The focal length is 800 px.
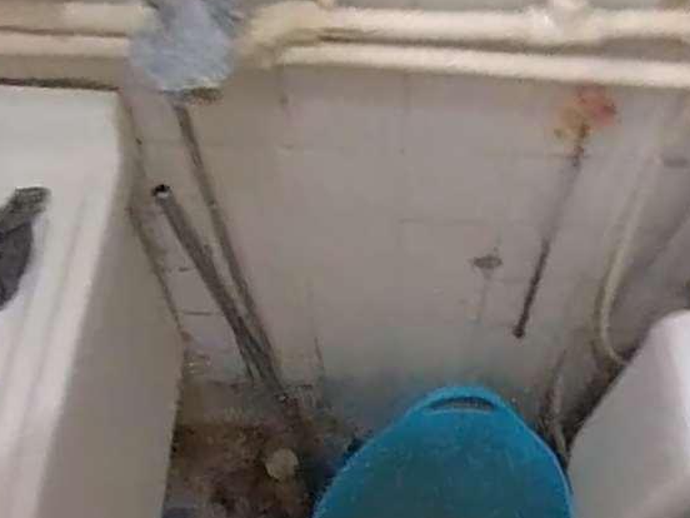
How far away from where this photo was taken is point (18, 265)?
0.73 meters

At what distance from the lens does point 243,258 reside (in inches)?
38.45

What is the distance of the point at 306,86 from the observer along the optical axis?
71.2 cm

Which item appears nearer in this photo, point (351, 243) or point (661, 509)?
point (661, 509)

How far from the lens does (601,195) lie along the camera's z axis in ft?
2.77

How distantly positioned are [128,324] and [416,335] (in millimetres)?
430

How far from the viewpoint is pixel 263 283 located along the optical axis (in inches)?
40.28

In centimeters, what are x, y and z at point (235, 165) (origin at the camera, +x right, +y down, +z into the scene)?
(-10.7, -8.9, 82.2)

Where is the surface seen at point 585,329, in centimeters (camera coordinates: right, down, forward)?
(31.9, 9.5, 103.5)

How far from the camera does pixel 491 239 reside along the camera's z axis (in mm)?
927

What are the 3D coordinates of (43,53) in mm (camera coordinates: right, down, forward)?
(-239, -160, 679)

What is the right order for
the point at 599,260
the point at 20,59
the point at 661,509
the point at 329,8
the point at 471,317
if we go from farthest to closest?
the point at 471,317, the point at 599,260, the point at 661,509, the point at 20,59, the point at 329,8

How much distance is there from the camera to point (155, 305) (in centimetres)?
81.1

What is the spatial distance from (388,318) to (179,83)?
596mm

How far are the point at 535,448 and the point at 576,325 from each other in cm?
17.6

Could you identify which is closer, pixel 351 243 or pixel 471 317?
pixel 351 243

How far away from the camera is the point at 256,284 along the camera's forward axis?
1025 millimetres

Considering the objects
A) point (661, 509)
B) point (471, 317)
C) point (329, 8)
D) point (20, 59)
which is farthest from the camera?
point (471, 317)

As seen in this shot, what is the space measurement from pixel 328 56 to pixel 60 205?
28.6cm

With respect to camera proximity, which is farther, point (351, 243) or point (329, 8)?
point (351, 243)

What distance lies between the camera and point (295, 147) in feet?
2.62

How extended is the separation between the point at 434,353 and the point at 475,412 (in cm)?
10.2

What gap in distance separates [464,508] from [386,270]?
355 mm
